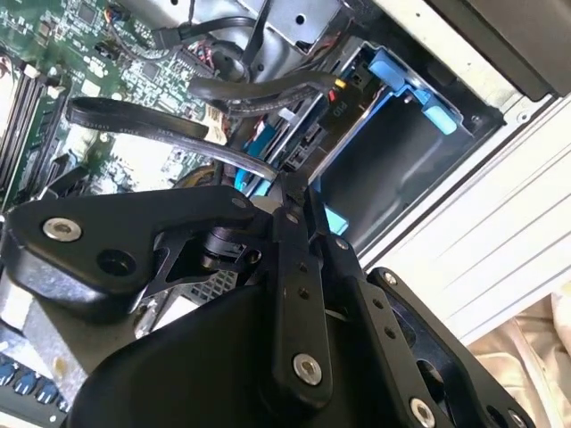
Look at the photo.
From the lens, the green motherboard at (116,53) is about 282 millimetres away.
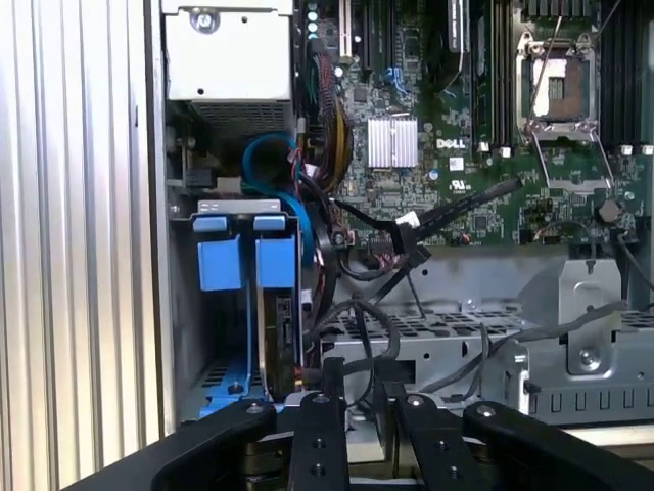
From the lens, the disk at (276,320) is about 226 millimetres away.
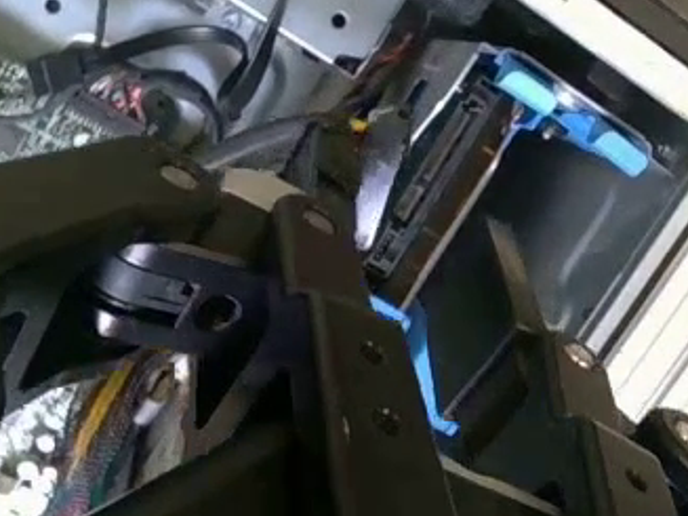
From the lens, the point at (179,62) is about 334 millimetres away.
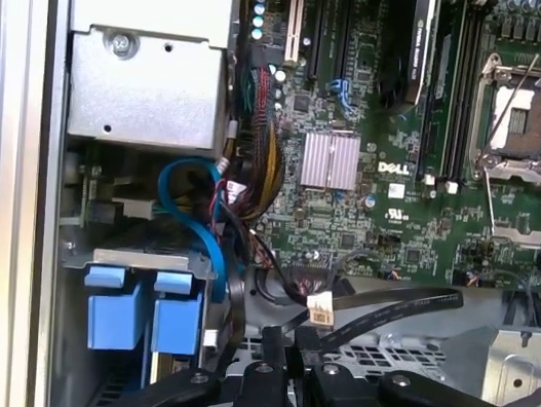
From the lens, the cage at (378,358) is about 327 millimetres away.
